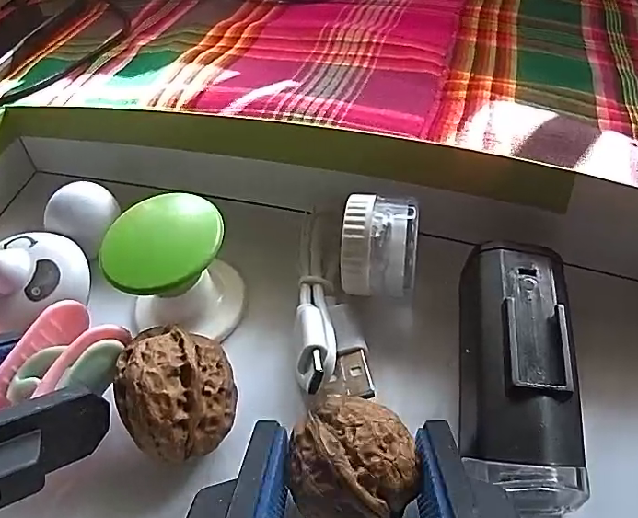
Now find how far the walnut at (351, 477) is from point (360, 91).
[A] 17.3 cm
[B] 34.8 cm
=> [A] 17.3 cm
Checking: how far is point (475, 184) from point (488, 234)?
=> 1.8 cm.
If I'm looking through this camera, how far away is the walnut at (351, 477)?
[A] 14.8 cm
[B] 10.0 cm
[C] 6.7 cm
[D] 22.0 cm
=> [B] 10.0 cm
